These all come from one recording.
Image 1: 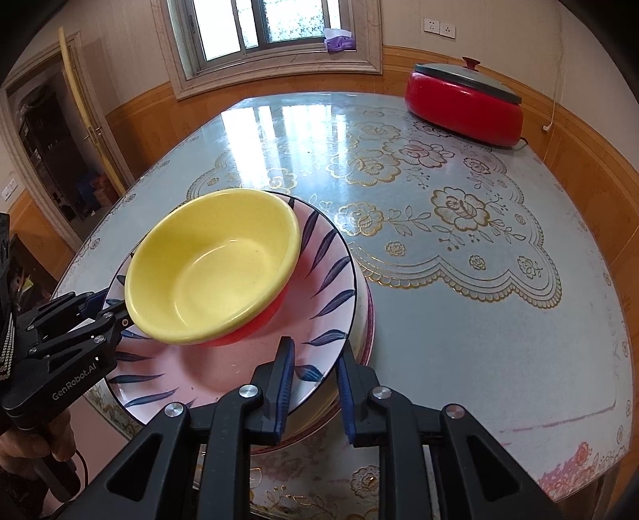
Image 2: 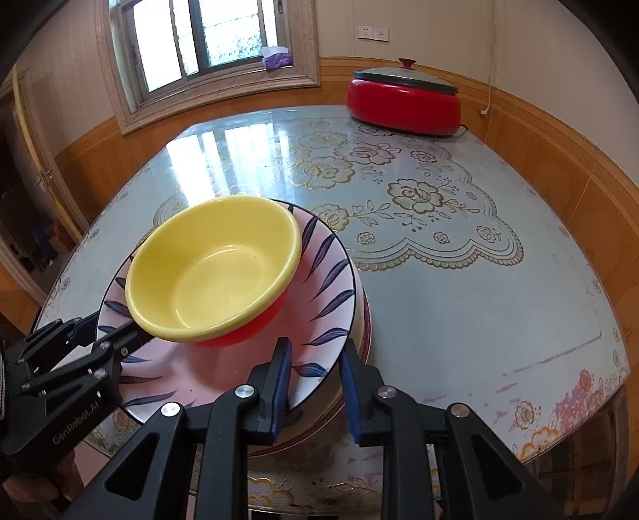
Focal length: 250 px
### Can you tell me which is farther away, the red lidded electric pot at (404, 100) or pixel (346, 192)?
The red lidded electric pot at (404, 100)

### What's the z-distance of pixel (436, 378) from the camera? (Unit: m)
About 0.162 metres

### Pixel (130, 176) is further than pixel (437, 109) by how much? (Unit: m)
About 0.949 metres

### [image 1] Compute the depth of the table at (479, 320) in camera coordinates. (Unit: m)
About 0.170 metres

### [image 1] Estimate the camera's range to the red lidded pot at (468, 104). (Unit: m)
About 0.324 metres

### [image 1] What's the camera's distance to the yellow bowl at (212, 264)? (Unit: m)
About 0.135 metres

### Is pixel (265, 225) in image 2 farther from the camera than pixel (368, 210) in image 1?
No

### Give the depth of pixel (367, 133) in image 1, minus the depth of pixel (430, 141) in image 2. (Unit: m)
-0.066 metres

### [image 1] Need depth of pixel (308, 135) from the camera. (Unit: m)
About 0.378 metres

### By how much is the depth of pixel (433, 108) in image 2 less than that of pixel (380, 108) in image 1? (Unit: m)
0.082 metres

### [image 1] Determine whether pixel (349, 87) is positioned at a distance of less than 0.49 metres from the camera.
No

